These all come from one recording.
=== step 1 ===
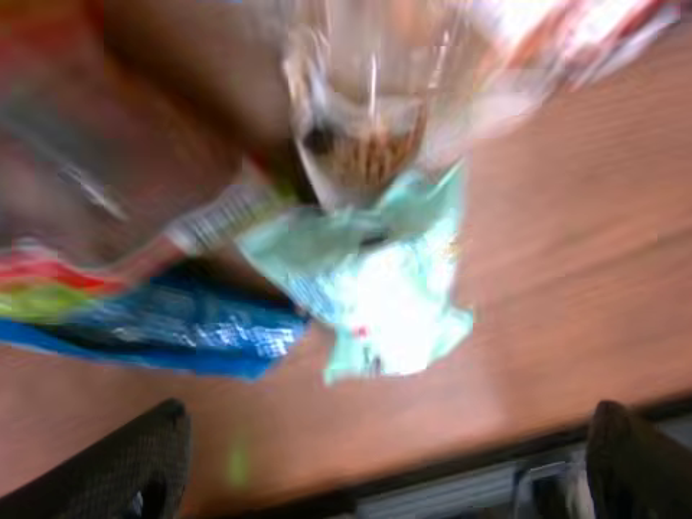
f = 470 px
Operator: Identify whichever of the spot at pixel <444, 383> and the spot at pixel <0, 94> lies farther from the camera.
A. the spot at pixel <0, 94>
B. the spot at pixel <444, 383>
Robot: B. the spot at pixel <444, 383>
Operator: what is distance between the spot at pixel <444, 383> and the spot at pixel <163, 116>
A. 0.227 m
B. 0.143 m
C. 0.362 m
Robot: A. 0.227 m
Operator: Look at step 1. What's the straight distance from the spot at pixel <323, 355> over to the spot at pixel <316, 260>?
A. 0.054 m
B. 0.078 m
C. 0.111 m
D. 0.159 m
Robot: C. 0.111 m
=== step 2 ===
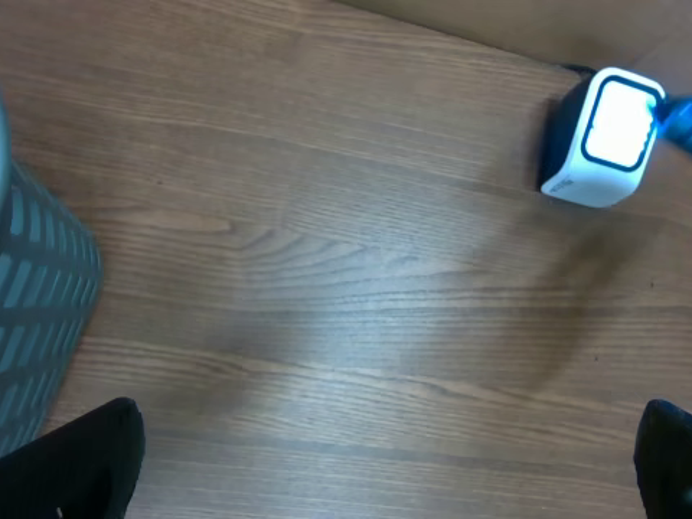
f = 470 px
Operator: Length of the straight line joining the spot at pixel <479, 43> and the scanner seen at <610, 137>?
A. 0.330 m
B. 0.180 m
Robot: B. 0.180 m
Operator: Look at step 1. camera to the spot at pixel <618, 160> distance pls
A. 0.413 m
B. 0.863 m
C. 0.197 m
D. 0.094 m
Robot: C. 0.197 m
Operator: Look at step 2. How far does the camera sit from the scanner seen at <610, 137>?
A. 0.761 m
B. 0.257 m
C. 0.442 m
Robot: C. 0.442 m
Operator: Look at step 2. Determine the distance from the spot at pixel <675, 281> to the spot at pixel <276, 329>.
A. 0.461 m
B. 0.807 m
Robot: A. 0.461 m
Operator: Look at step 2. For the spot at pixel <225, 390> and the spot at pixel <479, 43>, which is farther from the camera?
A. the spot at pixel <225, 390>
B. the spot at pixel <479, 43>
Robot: B. the spot at pixel <479, 43>
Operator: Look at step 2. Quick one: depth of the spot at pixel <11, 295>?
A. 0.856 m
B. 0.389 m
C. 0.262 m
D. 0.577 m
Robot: C. 0.262 m
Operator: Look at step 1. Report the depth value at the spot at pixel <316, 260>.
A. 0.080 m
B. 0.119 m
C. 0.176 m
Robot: C. 0.176 m
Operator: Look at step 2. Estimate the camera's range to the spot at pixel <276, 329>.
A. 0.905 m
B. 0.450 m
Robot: B. 0.450 m
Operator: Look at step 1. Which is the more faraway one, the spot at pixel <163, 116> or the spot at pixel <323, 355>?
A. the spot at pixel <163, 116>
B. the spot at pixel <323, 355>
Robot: B. the spot at pixel <323, 355>
